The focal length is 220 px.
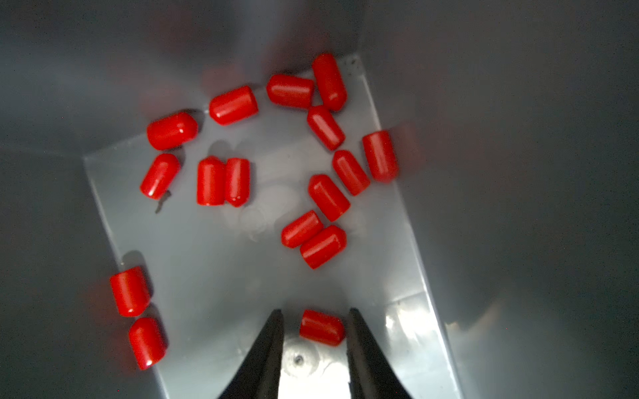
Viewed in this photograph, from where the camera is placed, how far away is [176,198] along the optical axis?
102mm

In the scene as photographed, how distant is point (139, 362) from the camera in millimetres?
98

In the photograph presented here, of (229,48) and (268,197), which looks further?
(268,197)

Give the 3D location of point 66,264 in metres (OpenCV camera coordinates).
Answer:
(-0.096, 0.024, 0.086)

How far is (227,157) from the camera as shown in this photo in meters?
0.101

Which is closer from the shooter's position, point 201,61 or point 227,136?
point 201,61

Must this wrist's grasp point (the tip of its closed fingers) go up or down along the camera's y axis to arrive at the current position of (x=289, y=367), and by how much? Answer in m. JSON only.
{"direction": "down", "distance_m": 0.023}

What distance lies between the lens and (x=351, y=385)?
0.325 feet

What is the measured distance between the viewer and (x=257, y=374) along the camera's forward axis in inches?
2.52

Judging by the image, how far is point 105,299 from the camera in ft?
0.311

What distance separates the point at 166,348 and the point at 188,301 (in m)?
0.024

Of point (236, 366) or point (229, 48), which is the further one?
point (236, 366)

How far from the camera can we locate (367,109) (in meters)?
0.100

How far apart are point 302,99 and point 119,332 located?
0.121 meters

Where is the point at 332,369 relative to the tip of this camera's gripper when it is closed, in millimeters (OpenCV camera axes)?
(7, 23, 8)

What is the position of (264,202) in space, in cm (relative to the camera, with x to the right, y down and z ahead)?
(-2.3, 0.2, 10.2)

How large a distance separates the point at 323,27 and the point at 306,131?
36mm

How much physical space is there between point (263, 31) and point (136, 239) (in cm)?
10.0

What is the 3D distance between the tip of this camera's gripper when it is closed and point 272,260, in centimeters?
3.2

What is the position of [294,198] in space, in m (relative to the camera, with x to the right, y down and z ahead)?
(-0.010, 0.001, 0.101)

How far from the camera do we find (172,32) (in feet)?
0.198

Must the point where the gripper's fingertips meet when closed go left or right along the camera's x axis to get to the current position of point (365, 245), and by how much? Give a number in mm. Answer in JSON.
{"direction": "right", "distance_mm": 22}

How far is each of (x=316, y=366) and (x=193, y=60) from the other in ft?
0.410

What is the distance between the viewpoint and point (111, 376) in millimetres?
90

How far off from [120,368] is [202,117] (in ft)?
0.342
